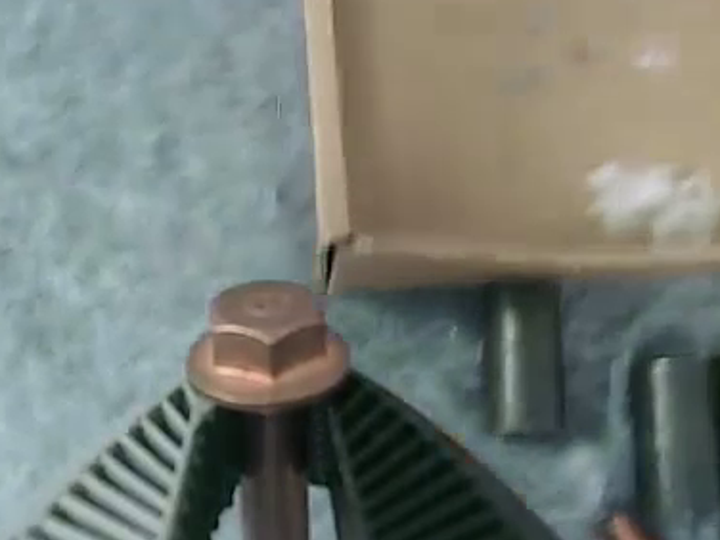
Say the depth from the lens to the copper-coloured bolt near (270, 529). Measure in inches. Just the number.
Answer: 4.8
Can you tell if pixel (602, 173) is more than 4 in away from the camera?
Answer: Yes
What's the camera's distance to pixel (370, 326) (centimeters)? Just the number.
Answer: 20.4
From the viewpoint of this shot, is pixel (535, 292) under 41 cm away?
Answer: Yes
